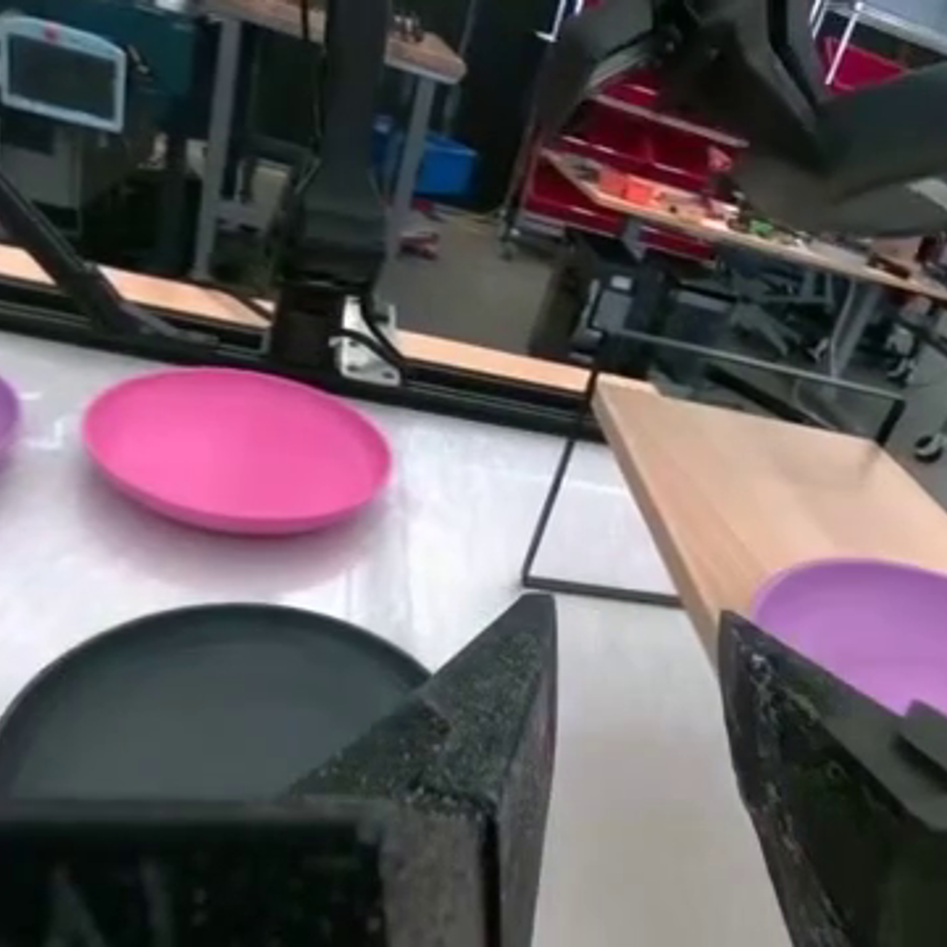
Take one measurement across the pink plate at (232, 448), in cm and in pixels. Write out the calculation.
True size ≈ 18.2 cm
Edge pixels: (86, 435), (386, 468)
Size in the image = √((386 - 86)² + (468 - 435)²) = 302 px
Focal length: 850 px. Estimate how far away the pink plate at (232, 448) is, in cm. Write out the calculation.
Depth = focal length × true size / size in the image = 850 × 18.2 / 302 = 51.2 cm
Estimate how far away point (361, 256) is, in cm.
64.5
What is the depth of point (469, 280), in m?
3.67
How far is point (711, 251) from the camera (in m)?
3.39
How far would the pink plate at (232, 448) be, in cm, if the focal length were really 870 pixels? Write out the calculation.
Depth = focal length × true size / size in the image = 870 × 18.2 / 302 = 52.4 cm
